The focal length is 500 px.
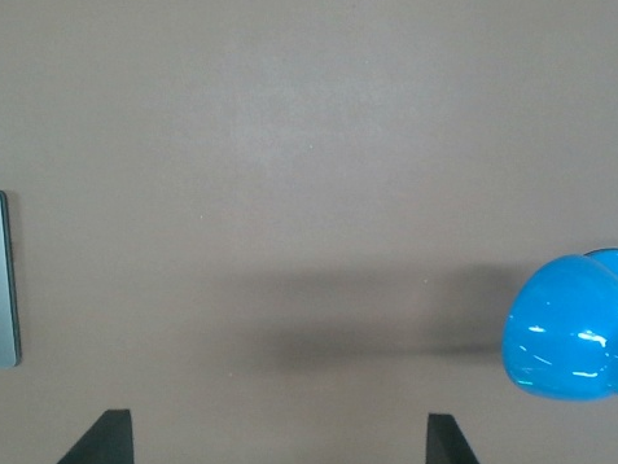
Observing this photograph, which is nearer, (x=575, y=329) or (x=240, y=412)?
(x=575, y=329)

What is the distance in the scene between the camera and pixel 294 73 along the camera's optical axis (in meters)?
0.56

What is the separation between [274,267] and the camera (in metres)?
0.58

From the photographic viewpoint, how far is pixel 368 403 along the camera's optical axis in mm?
596

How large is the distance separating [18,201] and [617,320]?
60.8 cm

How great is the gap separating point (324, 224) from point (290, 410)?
0.748 ft

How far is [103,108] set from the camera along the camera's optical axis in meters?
0.57

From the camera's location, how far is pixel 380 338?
58.7 centimetres

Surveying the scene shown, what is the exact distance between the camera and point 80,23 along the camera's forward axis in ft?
1.83

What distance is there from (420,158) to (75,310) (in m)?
0.44

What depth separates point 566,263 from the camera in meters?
0.38

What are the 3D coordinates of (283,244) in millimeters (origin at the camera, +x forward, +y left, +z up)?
(578, 29, -14)

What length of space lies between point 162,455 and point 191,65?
0.47m

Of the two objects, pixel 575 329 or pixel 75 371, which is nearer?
pixel 575 329

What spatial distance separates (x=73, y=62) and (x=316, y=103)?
10.86 inches

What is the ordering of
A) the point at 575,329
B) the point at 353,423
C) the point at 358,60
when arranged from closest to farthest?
the point at 575,329 → the point at 358,60 → the point at 353,423

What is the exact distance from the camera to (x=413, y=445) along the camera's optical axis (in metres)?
0.60

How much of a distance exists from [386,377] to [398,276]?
123 millimetres

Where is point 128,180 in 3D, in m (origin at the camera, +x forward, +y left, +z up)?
(0.576, 0.205, 0.058)

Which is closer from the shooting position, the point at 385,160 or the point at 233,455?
the point at 385,160

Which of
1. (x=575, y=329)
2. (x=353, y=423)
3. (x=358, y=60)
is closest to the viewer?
(x=575, y=329)

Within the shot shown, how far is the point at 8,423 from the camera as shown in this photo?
0.61 m

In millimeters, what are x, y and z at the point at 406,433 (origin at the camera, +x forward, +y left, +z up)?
(599, -118, -244)
